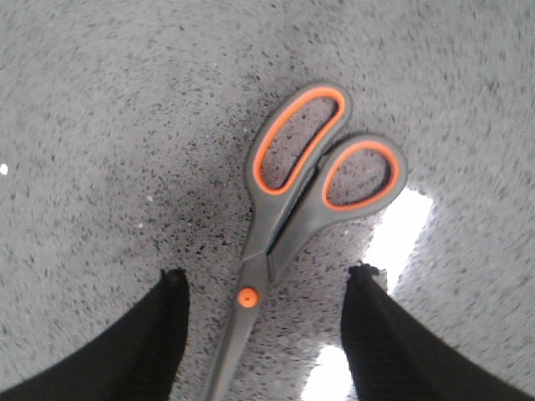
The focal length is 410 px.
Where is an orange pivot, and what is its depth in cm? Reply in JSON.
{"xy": [247, 296], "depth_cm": 21.4}
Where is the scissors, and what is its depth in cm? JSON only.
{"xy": [292, 210], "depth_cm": 21.9}
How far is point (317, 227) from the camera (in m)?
0.214
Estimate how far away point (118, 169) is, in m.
0.235
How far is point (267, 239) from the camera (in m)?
0.216
